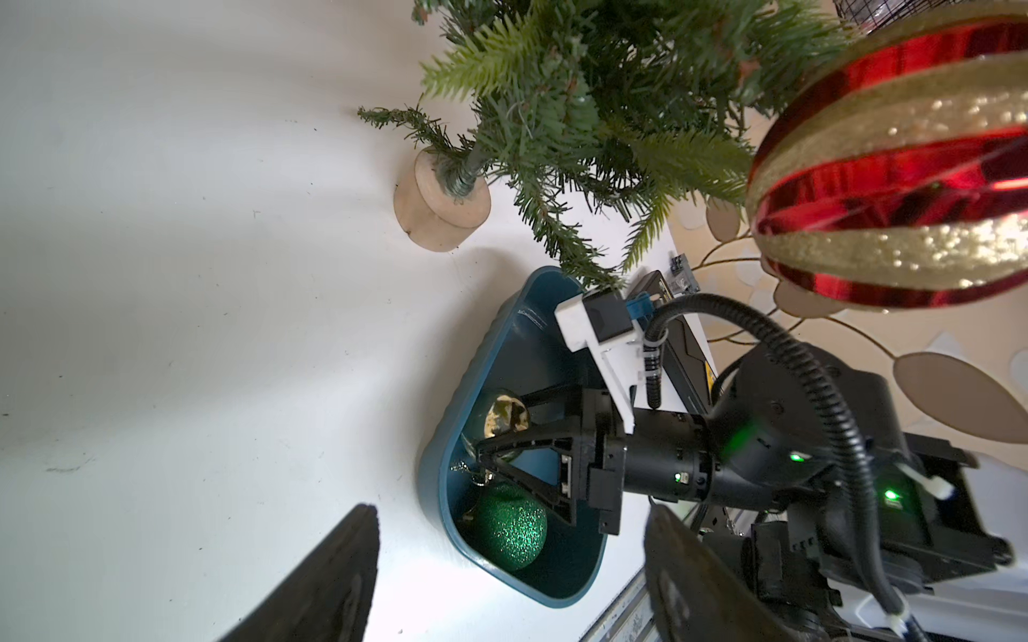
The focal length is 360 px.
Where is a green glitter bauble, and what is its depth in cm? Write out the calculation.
Pixel: (508, 516)
Opposite edges: (476, 504), (541, 550)
Span in the image = sqrt((541 - 476)^2 + (550 - 504)^2) = 80 px
Physical span ≈ 5.6 cm
Depth = focal length * physical span / span in the image = 360 * 5.6 / 80 = 25.2 cm
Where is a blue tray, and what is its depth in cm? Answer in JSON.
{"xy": [522, 359], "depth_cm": 37.3}
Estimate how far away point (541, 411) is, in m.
0.305
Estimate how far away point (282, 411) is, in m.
0.236
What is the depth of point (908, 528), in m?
0.184
